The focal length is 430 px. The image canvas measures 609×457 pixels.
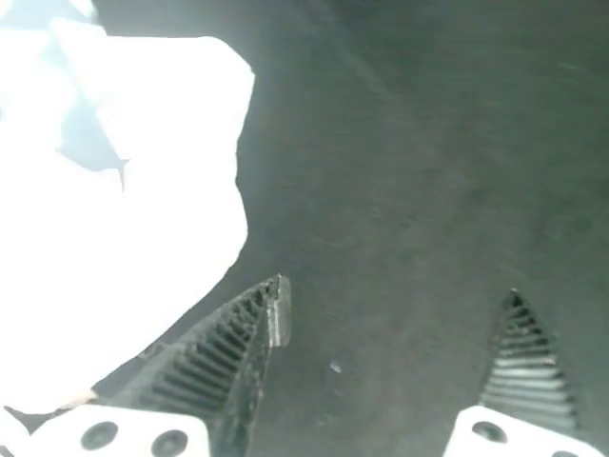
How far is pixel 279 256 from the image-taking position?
196mm

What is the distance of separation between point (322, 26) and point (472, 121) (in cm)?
7.3

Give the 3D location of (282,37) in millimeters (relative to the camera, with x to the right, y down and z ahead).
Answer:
(-14, -76, 172)

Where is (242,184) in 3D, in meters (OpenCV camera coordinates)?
(-0.033, -0.019, 0.187)

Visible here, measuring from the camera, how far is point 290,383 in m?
0.212

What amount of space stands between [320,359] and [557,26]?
0.176 m

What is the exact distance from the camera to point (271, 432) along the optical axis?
0.220 meters

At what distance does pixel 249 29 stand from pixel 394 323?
14.3cm

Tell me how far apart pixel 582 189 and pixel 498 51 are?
0.070 m

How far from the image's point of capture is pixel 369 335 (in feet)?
0.673

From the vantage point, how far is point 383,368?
0.210 meters

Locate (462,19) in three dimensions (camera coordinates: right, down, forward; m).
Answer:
(0.057, -0.083, 0.170)

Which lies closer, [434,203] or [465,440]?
[465,440]

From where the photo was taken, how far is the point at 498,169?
0.608 ft

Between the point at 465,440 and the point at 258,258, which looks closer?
the point at 465,440

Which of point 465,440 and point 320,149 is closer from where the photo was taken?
point 465,440

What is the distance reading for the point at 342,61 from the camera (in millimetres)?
174

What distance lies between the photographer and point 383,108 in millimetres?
179

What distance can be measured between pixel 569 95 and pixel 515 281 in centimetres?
8.3

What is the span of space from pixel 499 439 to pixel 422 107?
13.7 centimetres

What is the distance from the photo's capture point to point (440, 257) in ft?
0.640
